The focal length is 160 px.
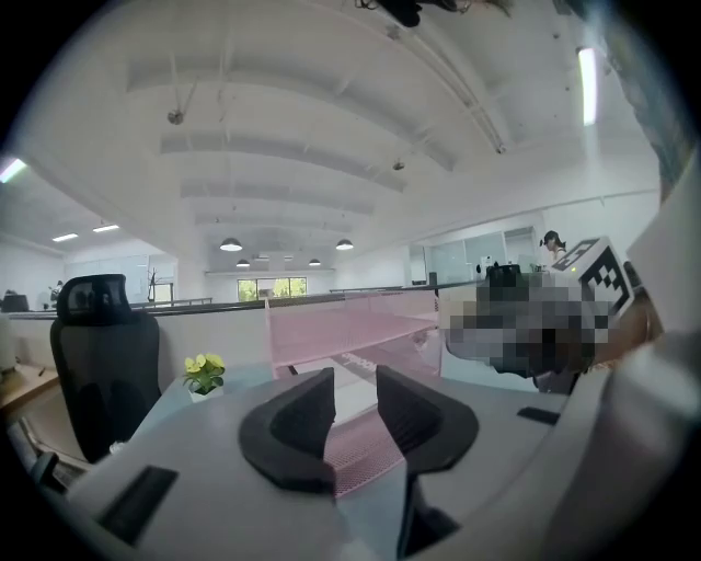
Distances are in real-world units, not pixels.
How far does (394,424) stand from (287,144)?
12.115 ft

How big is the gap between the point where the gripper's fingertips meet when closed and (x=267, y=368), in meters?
0.654

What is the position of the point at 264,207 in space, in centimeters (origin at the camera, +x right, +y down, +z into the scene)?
(-234.2, -196.7, 382.5)

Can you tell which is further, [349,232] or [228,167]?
[349,232]

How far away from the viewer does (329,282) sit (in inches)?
242.76

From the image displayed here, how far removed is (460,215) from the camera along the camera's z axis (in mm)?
3064

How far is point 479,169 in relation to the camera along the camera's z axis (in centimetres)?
250.9

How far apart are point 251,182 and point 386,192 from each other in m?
3.337

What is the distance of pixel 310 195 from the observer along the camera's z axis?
12.733 ft

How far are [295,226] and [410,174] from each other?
3387 mm

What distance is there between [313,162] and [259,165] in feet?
3.726

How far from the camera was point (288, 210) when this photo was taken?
4.175m

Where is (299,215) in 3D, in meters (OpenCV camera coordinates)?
(-1.545, -1.920, 4.414)

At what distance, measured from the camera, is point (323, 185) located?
360.7 cm

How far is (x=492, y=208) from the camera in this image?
2.527 meters

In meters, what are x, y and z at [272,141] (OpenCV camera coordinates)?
(-1.456, -2.518, 2.249)

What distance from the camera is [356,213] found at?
4.503 meters

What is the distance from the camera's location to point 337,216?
470.4 centimetres

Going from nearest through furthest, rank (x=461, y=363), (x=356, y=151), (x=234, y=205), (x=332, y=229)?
(x=461, y=363) → (x=356, y=151) → (x=234, y=205) → (x=332, y=229)

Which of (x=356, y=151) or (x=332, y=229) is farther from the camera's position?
(x=332, y=229)

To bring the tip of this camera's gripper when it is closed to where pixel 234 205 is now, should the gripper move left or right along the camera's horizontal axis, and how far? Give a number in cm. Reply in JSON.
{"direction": "left", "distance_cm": 297.6}

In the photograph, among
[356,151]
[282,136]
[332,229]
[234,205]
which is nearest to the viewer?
[282,136]

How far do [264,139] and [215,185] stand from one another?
63.60 inches

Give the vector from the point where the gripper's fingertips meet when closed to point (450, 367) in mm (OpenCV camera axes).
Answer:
(350, 262, 409)

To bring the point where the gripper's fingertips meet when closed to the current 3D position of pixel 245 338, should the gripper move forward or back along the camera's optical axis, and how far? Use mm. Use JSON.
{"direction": "forward", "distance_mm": 492}

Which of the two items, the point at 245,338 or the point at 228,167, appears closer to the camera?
the point at 245,338

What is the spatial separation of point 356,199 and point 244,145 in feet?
9.724
